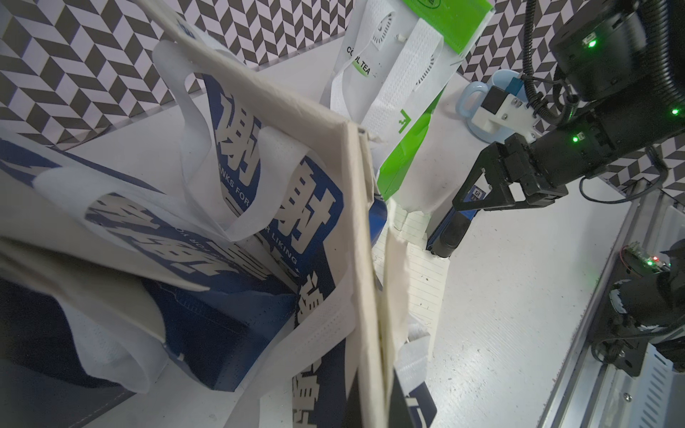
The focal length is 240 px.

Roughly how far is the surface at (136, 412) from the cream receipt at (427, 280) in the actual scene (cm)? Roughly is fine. Estimated: 36 centimetres.
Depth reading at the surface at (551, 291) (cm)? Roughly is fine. Estimated at 37 centimetres.
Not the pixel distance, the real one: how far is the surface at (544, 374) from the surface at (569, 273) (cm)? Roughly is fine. It comes to 17 centimetres.
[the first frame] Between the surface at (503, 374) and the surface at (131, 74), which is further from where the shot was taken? That would be the surface at (131, 74).
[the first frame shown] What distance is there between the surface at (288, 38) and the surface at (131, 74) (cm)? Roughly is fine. Somewhere around 28 centimetres.
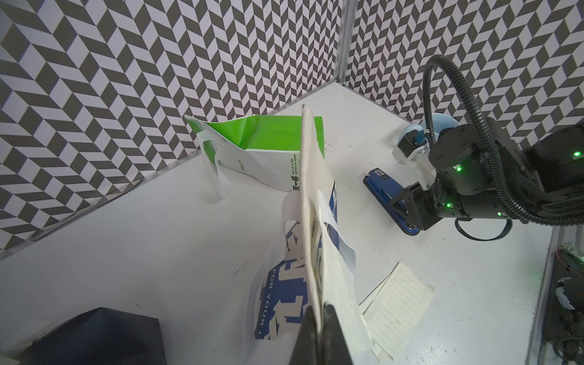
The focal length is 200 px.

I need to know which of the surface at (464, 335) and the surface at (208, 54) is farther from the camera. It's the surface at (208, 54).
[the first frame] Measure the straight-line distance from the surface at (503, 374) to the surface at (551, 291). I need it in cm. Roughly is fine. My estimate is 15 centimetres.
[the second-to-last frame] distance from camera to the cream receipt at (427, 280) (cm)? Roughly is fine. The camera is 35 centimetres from the cream receipt at (427, 280).
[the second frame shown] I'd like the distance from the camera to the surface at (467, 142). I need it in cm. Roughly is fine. It's about 22 centimetres away.
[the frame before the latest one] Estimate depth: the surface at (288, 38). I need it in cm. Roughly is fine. The surface at (288, 38) sits about 50 centimetres away.
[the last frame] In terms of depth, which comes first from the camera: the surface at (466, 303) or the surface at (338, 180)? That would be the surface at (466, 303).
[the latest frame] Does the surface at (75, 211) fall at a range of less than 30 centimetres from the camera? no
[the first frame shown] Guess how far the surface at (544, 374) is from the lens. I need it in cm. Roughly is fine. Looks like 32 centimetres.
